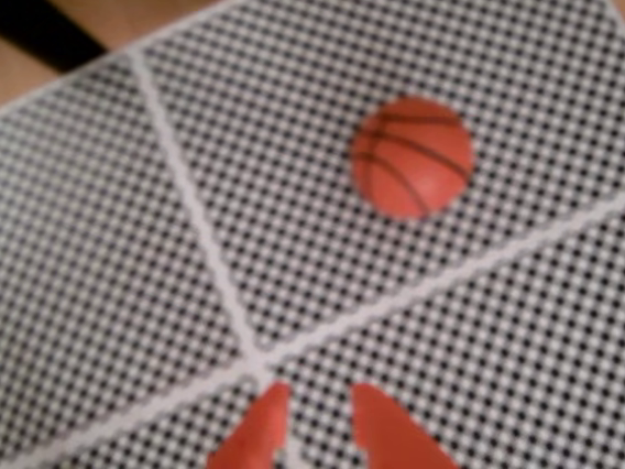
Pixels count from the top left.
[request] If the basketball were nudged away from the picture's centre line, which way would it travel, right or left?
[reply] Right.
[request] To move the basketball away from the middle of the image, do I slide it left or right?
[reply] Right.
